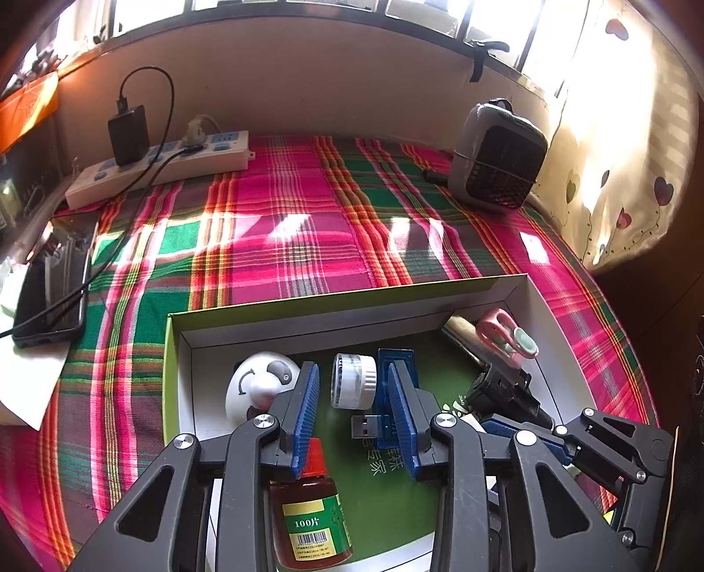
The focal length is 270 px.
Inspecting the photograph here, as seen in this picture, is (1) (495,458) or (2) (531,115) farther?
(2) (531,115)

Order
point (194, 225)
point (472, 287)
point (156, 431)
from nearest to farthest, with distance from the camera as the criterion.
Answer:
1. point (156, 431)
2. point (472, 287)
3. point (194, 225)

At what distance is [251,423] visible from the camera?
0.078 m

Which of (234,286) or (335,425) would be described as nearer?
(335,425)

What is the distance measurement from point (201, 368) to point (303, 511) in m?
0.094

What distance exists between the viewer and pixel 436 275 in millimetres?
214

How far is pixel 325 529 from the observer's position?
7.3 centimetres

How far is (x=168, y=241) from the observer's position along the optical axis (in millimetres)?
181

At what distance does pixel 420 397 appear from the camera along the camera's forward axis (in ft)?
0.311

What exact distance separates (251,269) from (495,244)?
0.245 meters

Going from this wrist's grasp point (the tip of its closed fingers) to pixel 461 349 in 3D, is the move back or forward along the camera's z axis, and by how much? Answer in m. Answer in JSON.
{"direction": "forward", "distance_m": 0.034}

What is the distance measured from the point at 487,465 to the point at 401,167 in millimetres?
354

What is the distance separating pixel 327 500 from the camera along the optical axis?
0.271ft

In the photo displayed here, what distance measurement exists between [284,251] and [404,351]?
0.364ft

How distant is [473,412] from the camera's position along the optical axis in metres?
0.143

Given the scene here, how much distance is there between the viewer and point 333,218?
232 millimetres

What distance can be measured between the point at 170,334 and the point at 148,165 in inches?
9.29

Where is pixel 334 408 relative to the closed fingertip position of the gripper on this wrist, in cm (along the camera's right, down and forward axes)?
(-0.9, 2.2, 0.3)

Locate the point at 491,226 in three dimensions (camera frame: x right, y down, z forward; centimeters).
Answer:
(16.8, -8.7, 28.6)

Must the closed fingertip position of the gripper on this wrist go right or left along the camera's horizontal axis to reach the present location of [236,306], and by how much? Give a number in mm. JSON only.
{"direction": "left", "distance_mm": 54}

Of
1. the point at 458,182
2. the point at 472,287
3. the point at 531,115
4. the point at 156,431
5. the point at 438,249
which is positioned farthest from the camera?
the point at 531,115

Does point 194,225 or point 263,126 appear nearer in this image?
point 194,225

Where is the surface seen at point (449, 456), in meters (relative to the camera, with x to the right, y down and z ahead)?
(0.029, 0.046, 0.066)

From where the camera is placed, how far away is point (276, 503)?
0.077 metres

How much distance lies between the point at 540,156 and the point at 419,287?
0.267 meters

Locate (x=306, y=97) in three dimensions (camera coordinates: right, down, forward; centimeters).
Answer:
(-6.5, -29.3, 31.2)

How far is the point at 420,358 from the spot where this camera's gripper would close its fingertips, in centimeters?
5.3
